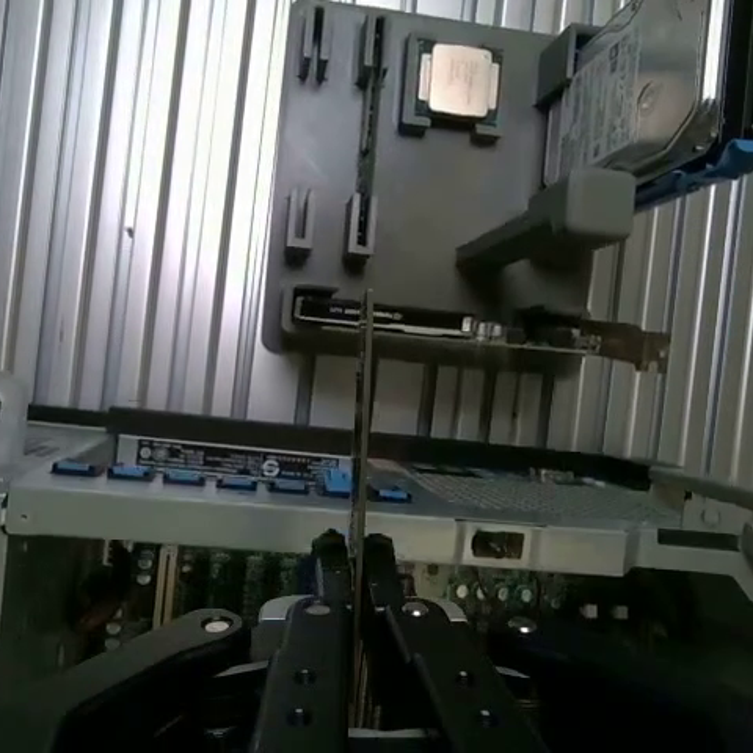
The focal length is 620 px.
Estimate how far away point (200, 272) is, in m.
0.38
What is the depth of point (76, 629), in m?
0.29
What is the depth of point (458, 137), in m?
0.39
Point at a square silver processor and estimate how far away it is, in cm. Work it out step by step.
Location: (458, 74)
Endpoints: (419, 78), (497, 83)
Size in the image = sqrt((497 - 419)^2 + (83 - 78)^2) = 78 px
Actual size ≈ 4.9 cm
Depth = focal length * actual size / size in the image = 620 * 4.9 / 78 = 38.9 cm
